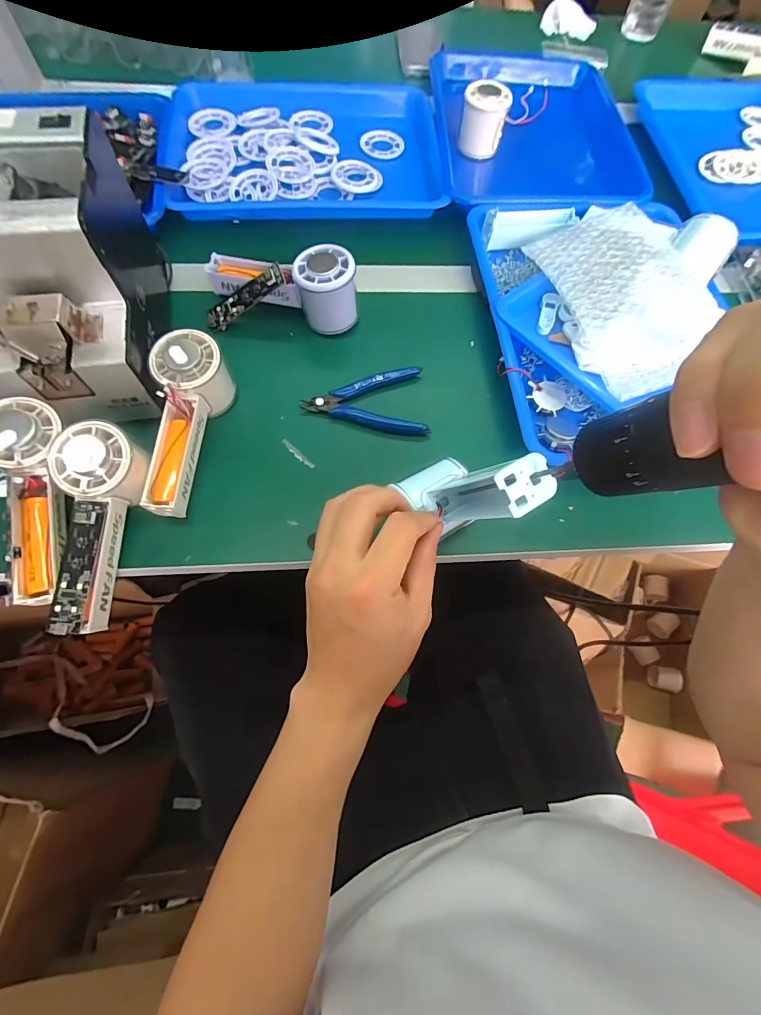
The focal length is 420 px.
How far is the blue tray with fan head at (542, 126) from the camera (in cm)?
57.5
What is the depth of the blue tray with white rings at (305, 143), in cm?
54.8
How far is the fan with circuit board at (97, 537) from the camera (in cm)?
31.6
